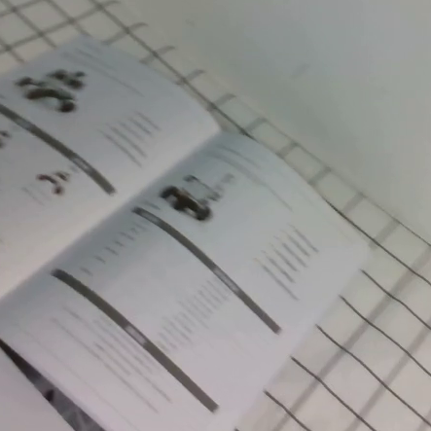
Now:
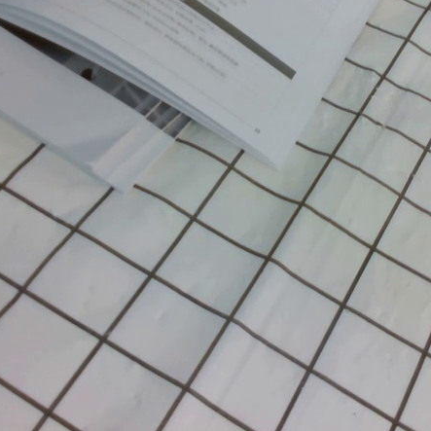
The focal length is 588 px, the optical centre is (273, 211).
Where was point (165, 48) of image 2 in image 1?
[116, 388]
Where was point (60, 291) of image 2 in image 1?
out of view
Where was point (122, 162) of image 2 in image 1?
out of view
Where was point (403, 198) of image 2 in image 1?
out of view
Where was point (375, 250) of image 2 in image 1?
out of view
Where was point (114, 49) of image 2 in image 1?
[74, 388]
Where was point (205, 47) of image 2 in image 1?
[149, 386]
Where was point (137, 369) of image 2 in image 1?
out of view
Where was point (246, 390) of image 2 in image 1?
out of view
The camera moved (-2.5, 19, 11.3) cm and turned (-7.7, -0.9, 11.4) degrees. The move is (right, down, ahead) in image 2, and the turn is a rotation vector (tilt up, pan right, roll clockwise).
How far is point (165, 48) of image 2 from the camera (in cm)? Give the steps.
Match in image 1: (116, 388)
Lens distortion: small
Corrected for the turn = (116, 388) rotated by (7.7, 0.9, -11.4) degrees = (160, 330)
Parallax in y = 330 - 48 = 282 px
Pixels from centre = 330 - 211 = 119 px
Depth = (focal length * move down - pixels from centre * move ahead) / parallax = (588 * 19 - 119 * 11.3) / 282 = (11172 - 1344.7) / 282 = 9827.3 / 282 = 34.8 cm
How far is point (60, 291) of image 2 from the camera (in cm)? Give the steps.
Match in image 1: out of view, so can't triangulate
Depth ≈ 30.5 cm
